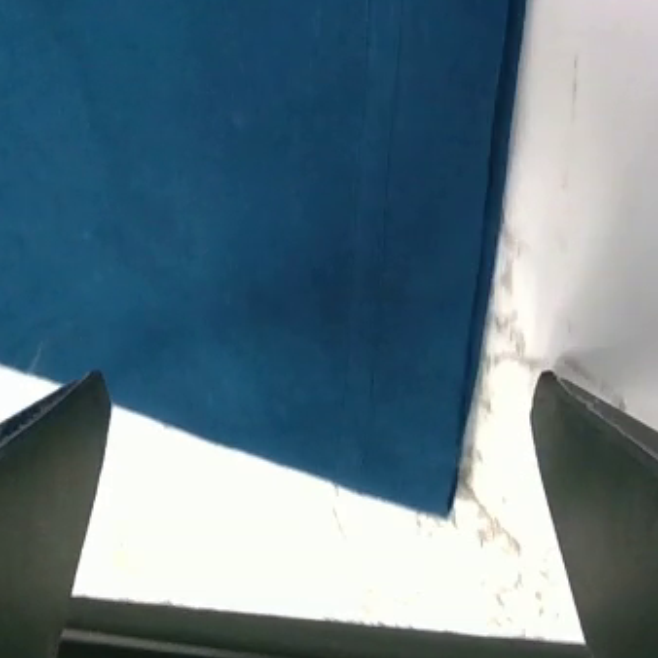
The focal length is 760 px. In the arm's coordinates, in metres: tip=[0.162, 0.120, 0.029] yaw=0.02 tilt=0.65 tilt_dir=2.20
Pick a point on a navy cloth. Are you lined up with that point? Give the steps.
Navy cloth: pixel (133, 100)
Going straight down, the gripper lands at: (351, 357)
Offset right in the image: about -0.050 m
Offset up in the image: about 0.053 m
Image right, in the arm's axes = (cos(yaw), sin(yaw)) = (cos(0.02), sin(0.02)) = (1.000, 0.020)
Image up, in the arm's axes = (-sin(yaw), cos(yaw)) = (-0.020, 1.000)
Move = offset right * image right + offset up * image up = -0.050 * (1.000, 0.020) + 0.053 * (-0.020, 1.000) = (-0.051, 0.052) m
New position = tip + move = (0.162, 0.120) + (-0.051, 0.052) = (0.111, 0.172) m
Distance to move = sqrt((-0.051)^2 + 0.052^2) = 0.073 m
Lined up (within 0.02 m)? 0.073 >= 0.02, so no
